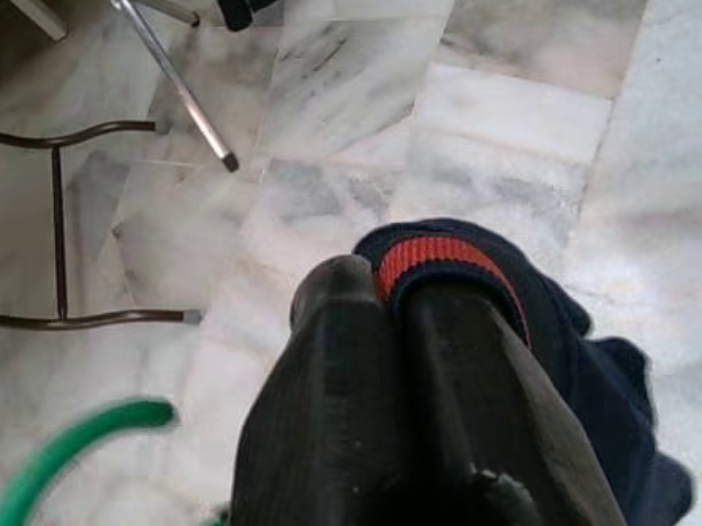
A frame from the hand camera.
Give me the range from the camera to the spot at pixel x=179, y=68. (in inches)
about 52.8 in

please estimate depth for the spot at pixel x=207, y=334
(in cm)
about 105.9 cm

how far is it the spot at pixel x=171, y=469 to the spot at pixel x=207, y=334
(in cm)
about 22.8 cm

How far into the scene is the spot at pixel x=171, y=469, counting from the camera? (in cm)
about 99.4 cm

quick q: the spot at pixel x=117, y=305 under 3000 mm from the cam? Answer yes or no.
yes

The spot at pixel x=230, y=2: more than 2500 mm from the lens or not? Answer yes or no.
no

